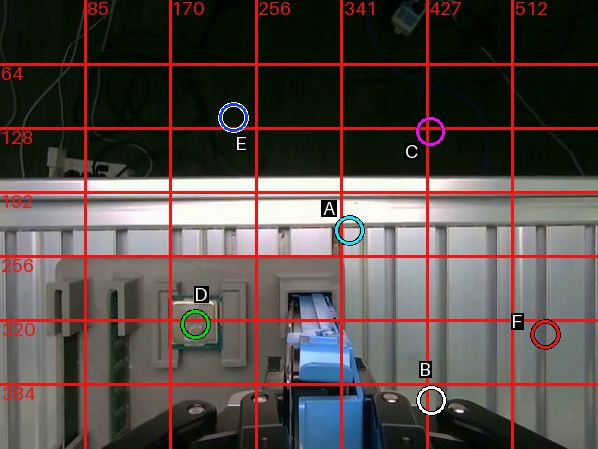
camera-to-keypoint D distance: 25.3 centimeters.
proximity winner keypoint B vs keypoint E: Keypoint B.
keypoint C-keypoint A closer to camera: Keypoint A.
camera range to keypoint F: 28.5 centimeters.
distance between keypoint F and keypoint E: 97.6 centimeters.
